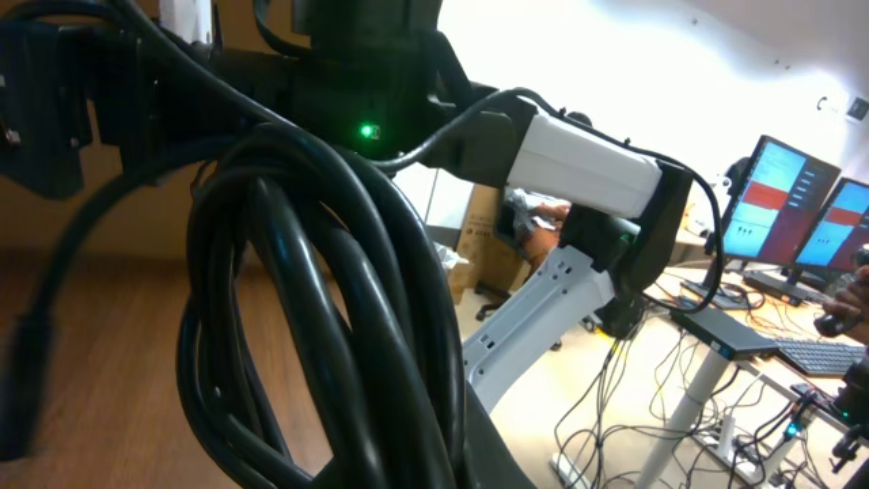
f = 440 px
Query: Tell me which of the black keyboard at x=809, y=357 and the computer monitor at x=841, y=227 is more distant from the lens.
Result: The computer monitor.
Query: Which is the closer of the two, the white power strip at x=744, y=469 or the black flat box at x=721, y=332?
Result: The black flat box.
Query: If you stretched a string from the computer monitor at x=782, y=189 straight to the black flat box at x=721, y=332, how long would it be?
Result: 63 cm.
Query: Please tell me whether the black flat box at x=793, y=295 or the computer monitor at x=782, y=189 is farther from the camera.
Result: The black flat box.
